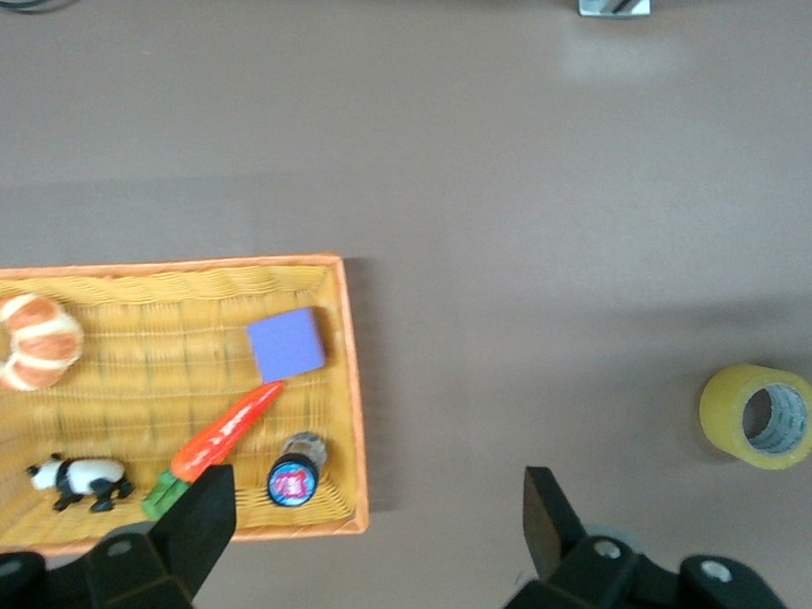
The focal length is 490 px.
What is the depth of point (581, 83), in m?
0.553
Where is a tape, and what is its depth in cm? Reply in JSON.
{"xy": [782, 444], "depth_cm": 55.1}
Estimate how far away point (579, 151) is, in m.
0.556
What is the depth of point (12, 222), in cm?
52.2
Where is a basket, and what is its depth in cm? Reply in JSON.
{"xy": [165, 364], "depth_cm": 53.5}
